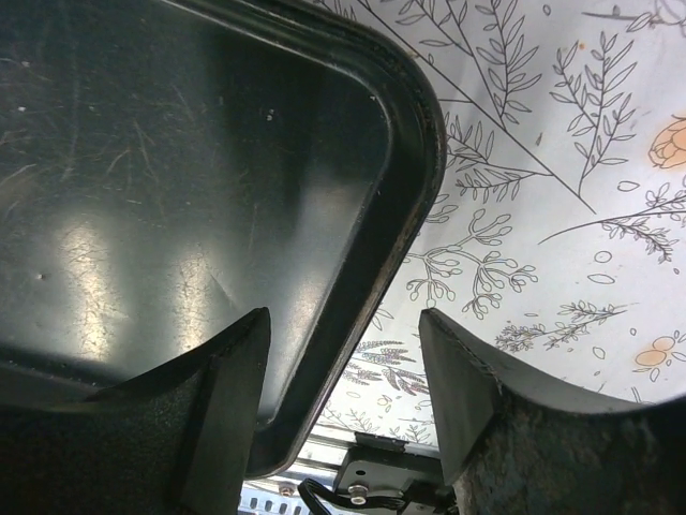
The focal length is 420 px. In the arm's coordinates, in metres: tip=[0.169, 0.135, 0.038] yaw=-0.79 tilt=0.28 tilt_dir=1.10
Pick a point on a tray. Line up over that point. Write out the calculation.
Tray: pixel (212, 161)
Spot straight below the gripper: (350, 277)
Error right in the image: about -0.050 m
Error up in the image: about 0.044 m
Image right, in the arm's axes = (cos(yaw), sin(yaw)) = (cos(-0.79), sin(-0.79)) = (0.704, -0.710)
Image up, in the arm's axes = (-sin(yaw), cos(yaw)) = (0.710, 0.704)
Move = error right * image right + error up * image up = -0.050 * (0.704, -0.710) + 0.044 * (0.710, 0.704) = (-0.004, 0.066) m
Target = tip + move = (0.169, 0.135) + (-0.004, 0.066) = (0.165, 0.201) m
Length of the move = sqrt((-0.004)^2 + 0.066^2) = 0.066 m
Lined up before the move (within 0.02 m)? 0.066 >= 0.02, so no
